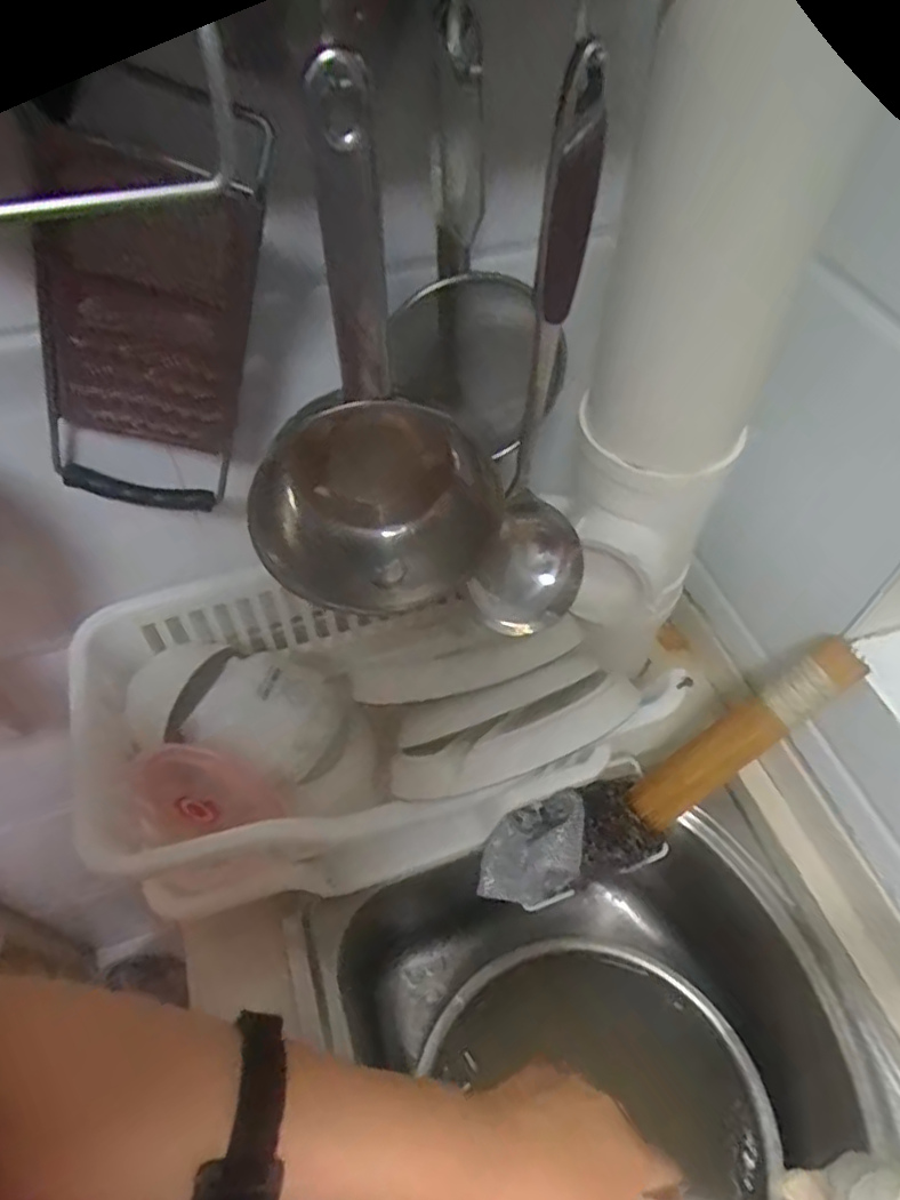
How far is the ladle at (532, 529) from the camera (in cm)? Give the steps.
Opposite edges: (604, 48), (494, 632)
True size ≈ 33.4 cm
Size in the image = sqrt((604 - 494)^2 + (632 - 48)^2) = 594 px
Focal length ≈ 700 px
Depth = focal length * true size / size in the image = 700 * 33.4 / 594 = 39.4 cm
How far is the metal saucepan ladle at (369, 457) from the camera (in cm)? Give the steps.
Opposite edges: (358, 53), (287, 591)
True size ≈ 30.0 cm
Size in the image = sqrt((358 - 287)^2 + (591 - 53)^2) = 543 px
Depth = focal length * true size / size in the image = 700 * 30.0 / 543 = 38.7 cm
